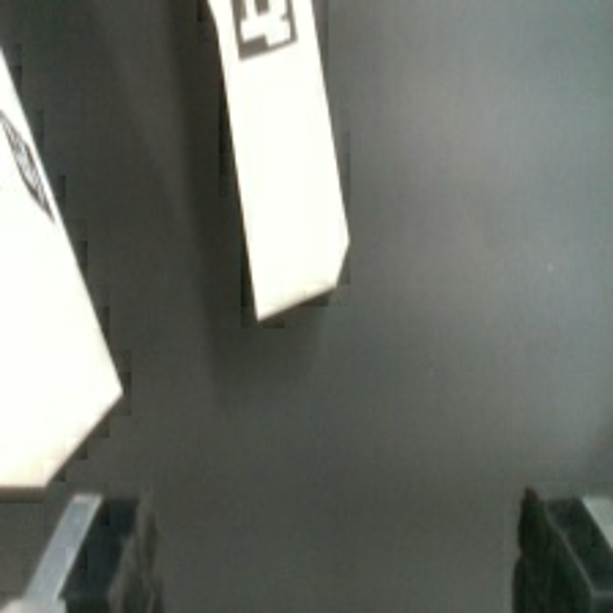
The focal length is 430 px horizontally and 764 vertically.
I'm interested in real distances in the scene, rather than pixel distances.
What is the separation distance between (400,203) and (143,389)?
10.2 centimetres

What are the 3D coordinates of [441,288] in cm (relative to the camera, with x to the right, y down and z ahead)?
(5.0, -0.3, 16.4)

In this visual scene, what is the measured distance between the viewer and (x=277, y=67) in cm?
13.6

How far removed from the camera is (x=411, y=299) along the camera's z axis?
0.16 metres

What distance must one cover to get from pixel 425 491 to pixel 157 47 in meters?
0.14

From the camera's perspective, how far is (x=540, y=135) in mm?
174

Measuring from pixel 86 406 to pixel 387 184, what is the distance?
11.4 centimetres

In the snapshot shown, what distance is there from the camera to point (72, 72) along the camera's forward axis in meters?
0.16

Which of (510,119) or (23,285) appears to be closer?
(23,285)

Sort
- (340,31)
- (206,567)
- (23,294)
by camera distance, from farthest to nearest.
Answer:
(340,31) > (206,567) > (23,294)

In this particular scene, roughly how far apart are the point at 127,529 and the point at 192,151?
10.4 centimetres

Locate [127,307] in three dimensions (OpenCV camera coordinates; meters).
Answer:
(-0.066, 0.001, 0.156)

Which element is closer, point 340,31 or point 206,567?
point 206,567

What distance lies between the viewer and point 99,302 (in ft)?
0.51

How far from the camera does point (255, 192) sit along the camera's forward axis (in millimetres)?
131

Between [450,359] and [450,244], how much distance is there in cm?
2.5

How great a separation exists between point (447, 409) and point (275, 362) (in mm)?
64

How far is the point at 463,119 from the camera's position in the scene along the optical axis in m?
0.17

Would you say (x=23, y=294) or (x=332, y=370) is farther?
(x=332, y=370)

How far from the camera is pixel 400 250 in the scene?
16.5cm

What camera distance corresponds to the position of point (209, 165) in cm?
16.3

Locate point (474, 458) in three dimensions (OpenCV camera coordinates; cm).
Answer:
(6.0, 3.2, 15.7)

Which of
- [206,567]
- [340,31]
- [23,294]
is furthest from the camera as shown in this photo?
[340,31]
